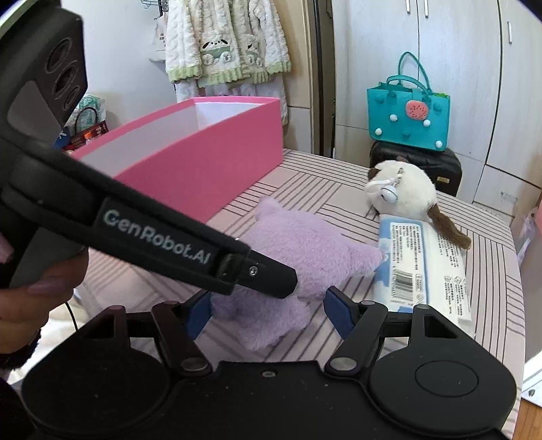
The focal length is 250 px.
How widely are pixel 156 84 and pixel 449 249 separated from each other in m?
1.631

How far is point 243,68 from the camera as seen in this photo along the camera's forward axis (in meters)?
0.888

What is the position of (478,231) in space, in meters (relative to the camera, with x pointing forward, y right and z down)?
(0.256, 0.285, -0.007)

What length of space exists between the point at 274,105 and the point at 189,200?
0.195 metres

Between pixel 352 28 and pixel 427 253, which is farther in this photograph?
pixel 352 28

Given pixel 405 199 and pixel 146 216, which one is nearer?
pixel 146 216

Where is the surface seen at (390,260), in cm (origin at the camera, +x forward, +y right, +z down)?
(21.3, 11.3, 2.3)

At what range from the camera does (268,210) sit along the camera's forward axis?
178mm

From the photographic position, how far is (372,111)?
0.759 metres

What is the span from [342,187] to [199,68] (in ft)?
2.589

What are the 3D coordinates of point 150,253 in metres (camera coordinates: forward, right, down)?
(0.066, -0.033, 0.005)

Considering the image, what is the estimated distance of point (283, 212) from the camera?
0.174 metres

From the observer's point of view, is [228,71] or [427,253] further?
[228,71]

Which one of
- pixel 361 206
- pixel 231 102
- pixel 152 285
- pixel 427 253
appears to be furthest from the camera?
pixel 231 102

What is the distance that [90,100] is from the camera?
2.930 feet

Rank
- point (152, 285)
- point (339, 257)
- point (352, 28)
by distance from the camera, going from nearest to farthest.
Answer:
point (339, 257) → point (152, 285) → point (352, 28)

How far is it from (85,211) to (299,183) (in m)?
0.328

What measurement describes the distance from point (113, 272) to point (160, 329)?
8.92 inches

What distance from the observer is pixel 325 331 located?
0.187 meters

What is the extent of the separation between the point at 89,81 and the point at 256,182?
4.326ft

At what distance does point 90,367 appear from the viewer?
0.046 m

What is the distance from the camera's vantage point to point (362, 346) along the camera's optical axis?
2.53 inches

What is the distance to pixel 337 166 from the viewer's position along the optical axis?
1.305ft
